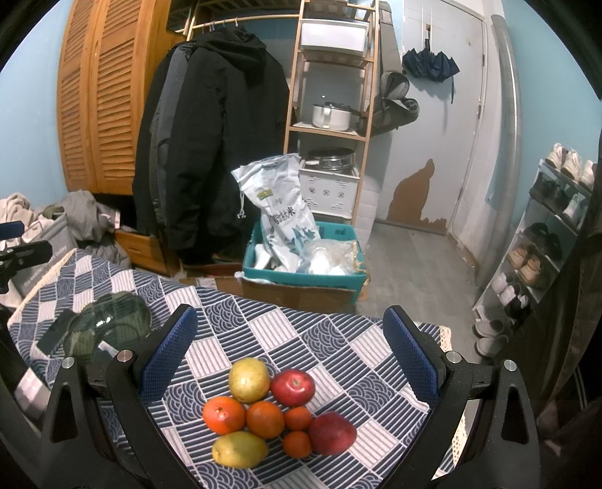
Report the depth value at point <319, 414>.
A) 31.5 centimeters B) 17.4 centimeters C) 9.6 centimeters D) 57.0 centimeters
A
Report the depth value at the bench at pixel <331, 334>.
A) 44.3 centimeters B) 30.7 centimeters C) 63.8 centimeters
A
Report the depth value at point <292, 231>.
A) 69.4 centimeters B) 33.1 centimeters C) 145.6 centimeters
A
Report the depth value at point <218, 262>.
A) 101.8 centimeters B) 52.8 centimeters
A
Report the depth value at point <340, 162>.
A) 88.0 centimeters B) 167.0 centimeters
A
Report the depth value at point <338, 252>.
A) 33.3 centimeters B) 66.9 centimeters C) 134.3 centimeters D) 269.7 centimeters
B
